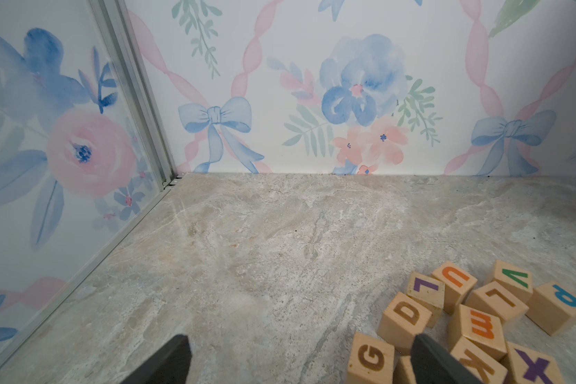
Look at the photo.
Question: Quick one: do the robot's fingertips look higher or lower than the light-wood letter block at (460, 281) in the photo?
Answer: lower

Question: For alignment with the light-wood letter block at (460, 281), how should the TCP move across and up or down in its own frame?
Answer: right: 14.9 centimetres; down: 6.5 centimetres

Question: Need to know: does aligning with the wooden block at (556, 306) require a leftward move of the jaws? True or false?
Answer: false

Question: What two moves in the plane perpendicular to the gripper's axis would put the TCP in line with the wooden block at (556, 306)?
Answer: right: 22.0 centimetres; down: 7.0 centimetres

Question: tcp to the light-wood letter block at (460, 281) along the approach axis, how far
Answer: approx. 10.4 centimetres

